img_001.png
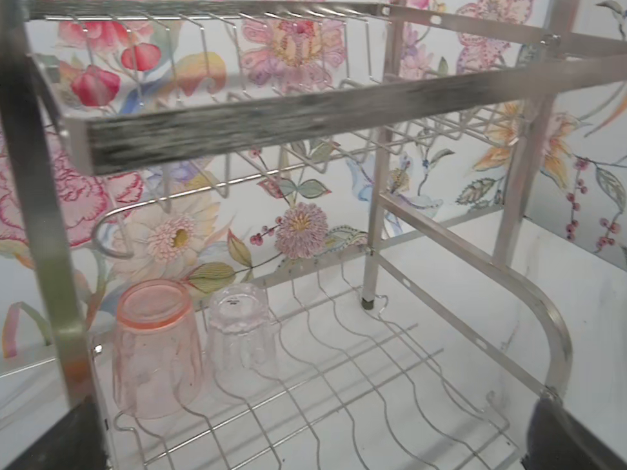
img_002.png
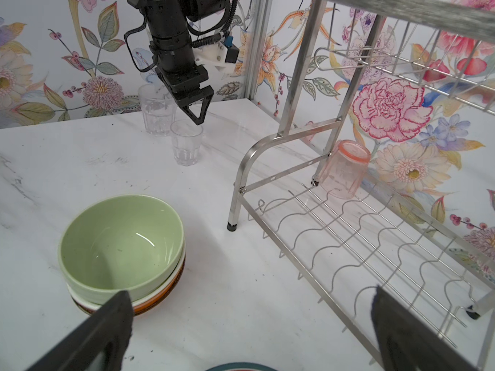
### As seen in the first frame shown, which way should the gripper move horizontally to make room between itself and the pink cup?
Right.

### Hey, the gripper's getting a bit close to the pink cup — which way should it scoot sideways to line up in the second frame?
Right.

